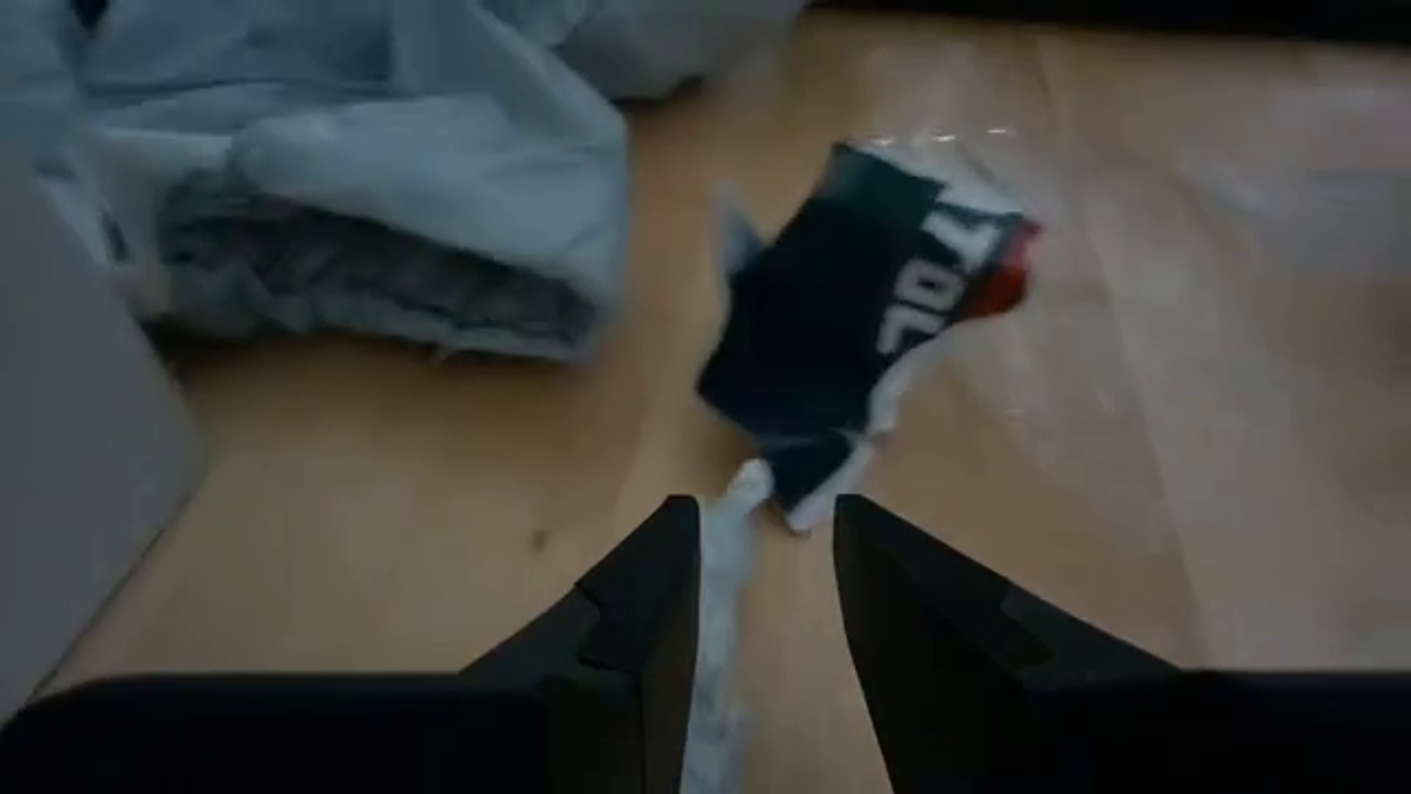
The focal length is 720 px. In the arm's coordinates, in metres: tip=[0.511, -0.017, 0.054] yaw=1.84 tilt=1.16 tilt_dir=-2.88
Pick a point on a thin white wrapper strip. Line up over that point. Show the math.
Thin white wrapper strip: at (724, 629)
Going straight down, the gripper lands at: (756, 674)
Offset right in the picture ≈ -0.006 m
Offset up in the picture ≈ 0.004 m
Picture right, in the arm's axes = (cos(yaw), sin(yaw)) = (cos(1.84), sin(1.84)) = (-0.266, 0.964)
Picture up, in the arm's axes = (-sin(yaw), cos(yaw)) = (-0.964, -0.266)
Move = offset right × picture right + offset up × picture up = -0.006 × (-0.266, 0.964) + 0.004 × (-0.964, -0.266) = (-0.002, -0.007) m
Target = tip + move = (0.511, -0.017) + (-0.002, -0.007) = (0.509, -0.024) m
Length of the move = √((-0.002)² + (-0.007)²) = 0.007 m
Lined up before moving (within 0.02 m)? 0.007 < 0.02, so yes
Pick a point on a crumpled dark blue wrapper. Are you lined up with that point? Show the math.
Crumpled dark blue wrapper: at (858, 309)
Going straight down, the gripper lands at: (756, 674)
Offset right in the picture ≈ 0.026 m
Offset up in the picture ≈ 0.075 m
Picture right, in the arm's axes = (cos(yaw), sin(yaw)) = (cos(1.84), sin(1.84)) = (-0.266, 0.964)
Picture up, in the arm's axes = (-sin(yaw), cos(yaw)) = (-0.964, -0.266)
Move = offset right × picture right + offset up × picture up = 0.026 × (-0.266, 0.964) + 0.075 × (-0.964, -0.266) = (-0.079, 0.005) m
Target = tip + move = (0.511, -0.017) + (-0.079, 0.005) = (0.432, -0.012) m
Length of the move = √((-0.079)² + 0.005²) = 0.079 m
Lined up (within 0.02 m)? 0.079 ≥ 0.02, so no
